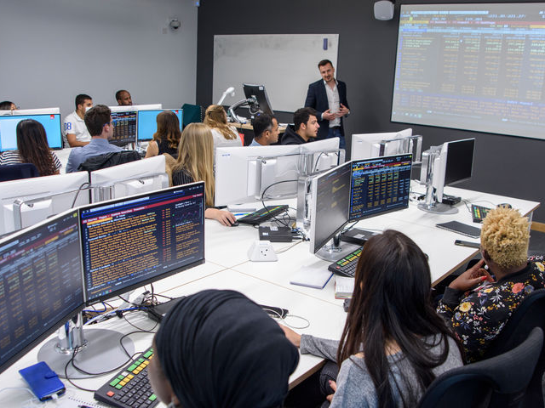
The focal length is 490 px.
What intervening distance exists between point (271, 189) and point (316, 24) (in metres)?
4.46

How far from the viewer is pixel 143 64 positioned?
7.67m

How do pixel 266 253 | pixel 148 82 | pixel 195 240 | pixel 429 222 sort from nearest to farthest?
pixel 195 240
pixel 266 253
pixel 429 222
pixel 148 82

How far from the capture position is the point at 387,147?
360cm

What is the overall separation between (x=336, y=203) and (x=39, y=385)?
57.8 inches

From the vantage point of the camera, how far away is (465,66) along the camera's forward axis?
5364mm

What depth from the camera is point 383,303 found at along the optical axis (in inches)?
50.6

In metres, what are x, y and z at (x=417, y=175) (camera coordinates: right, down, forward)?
(1.79, -0.35, 5.94)

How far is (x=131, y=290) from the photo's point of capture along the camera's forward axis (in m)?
1.67

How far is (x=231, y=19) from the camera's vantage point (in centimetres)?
765

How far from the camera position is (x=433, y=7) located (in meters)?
5.48

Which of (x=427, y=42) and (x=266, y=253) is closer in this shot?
(x=266, y=253)

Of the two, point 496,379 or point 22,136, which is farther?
point 22,136

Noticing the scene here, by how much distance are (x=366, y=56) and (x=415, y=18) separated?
762 mm

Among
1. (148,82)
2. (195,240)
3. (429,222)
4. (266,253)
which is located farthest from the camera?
(148,82)

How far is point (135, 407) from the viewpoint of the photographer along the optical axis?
51.5 inches

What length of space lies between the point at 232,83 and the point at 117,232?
6.56 meters

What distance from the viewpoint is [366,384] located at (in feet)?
4.00

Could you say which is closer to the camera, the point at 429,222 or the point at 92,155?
the point at 429,222

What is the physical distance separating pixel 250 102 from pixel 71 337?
500 cm

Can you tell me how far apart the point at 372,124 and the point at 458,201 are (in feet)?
9.48

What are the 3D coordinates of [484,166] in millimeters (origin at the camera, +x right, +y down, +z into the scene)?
(2405, -429, 5431)

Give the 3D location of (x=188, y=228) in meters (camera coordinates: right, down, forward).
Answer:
(-0.31, 0.09, 1.82)
